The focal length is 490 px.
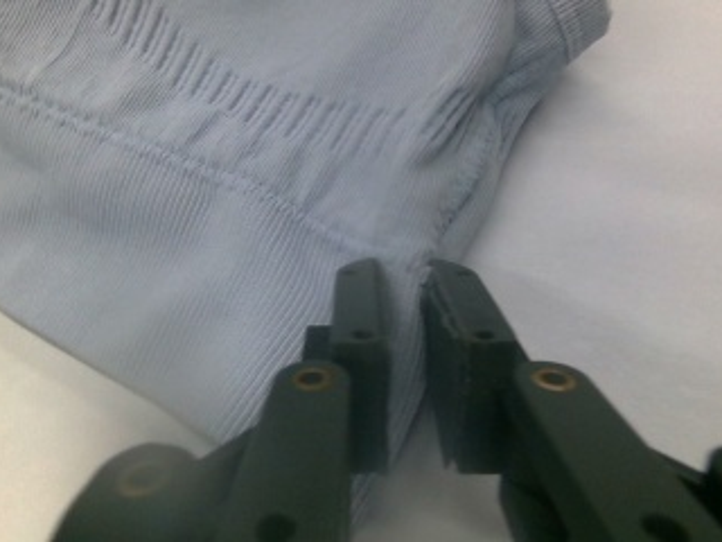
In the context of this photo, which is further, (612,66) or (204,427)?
(612,66)

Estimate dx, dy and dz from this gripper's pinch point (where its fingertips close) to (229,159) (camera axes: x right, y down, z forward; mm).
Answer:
(-42, -35, 12)

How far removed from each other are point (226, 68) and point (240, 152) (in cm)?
3.4

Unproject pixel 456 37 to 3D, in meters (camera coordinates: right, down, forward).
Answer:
(0.023, -0.055, 0.116)

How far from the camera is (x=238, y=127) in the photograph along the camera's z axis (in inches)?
5.13

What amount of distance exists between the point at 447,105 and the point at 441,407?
6.6 cm

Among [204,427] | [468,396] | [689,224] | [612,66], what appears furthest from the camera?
[612,66]

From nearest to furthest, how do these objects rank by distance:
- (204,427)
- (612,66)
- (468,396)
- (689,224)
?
(468,396)
(204,427)
(689,224)
(612,66)

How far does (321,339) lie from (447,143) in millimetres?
55

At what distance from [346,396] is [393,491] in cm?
4.5

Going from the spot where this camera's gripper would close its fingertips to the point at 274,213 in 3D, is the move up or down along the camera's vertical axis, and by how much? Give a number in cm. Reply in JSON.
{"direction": "up", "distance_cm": 2.0}

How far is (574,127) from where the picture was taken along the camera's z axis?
5.37 inches

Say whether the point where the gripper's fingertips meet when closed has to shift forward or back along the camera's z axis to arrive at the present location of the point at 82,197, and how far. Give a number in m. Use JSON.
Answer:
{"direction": "forward", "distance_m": 0.021}

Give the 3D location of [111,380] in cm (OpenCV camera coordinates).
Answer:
(-5.4, 2.4, 10.5)

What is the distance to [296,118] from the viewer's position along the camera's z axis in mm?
126

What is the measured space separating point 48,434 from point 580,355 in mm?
124

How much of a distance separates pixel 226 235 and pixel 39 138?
77mm

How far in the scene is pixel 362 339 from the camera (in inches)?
2.90

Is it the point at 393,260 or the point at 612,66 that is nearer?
the point at 393,260

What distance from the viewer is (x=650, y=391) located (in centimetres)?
10.3

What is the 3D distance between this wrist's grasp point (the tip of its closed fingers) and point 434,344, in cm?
2.9

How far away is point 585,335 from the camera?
11.0 cm

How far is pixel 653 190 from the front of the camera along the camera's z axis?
0.124 metres

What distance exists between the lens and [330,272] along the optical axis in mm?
103

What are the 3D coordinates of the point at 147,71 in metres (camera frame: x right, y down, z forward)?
(-0.065, -0.061, 0.148)

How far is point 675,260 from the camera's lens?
0.115m

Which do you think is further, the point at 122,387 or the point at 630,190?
the point at 630,190
